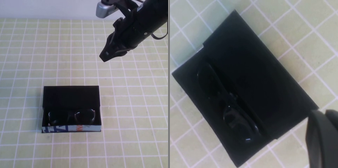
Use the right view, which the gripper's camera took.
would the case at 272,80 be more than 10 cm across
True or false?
true
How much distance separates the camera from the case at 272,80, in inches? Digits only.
11.0
